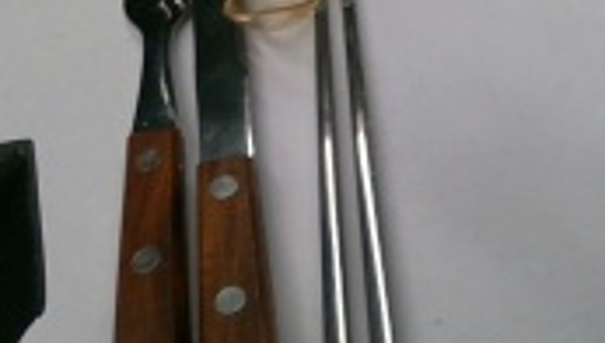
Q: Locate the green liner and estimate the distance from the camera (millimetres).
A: Green liner not found.
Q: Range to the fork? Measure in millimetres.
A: 175 millimeters.
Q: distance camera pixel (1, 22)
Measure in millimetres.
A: 230 millimeters.
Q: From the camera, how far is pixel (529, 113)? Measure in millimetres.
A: 173 millimeters.
